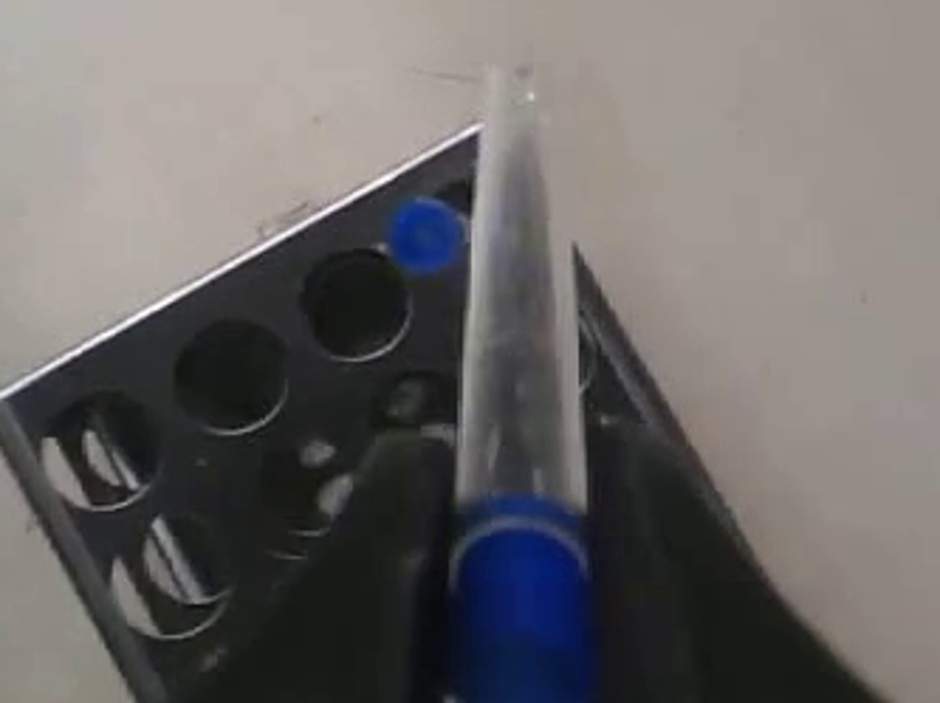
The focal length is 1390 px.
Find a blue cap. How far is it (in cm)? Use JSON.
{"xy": [424, 227], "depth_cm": 22.8}
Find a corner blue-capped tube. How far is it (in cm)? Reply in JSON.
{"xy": [517, 614], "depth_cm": 9.9}
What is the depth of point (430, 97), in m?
0.35
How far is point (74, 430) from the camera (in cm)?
25.1
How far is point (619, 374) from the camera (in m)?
0.26
